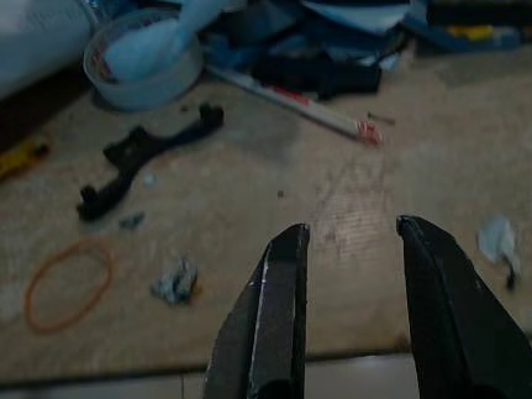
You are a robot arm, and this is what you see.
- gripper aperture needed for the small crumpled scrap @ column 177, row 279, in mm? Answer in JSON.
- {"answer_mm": 20}
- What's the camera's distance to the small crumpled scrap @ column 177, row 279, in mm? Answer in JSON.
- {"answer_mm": 232}
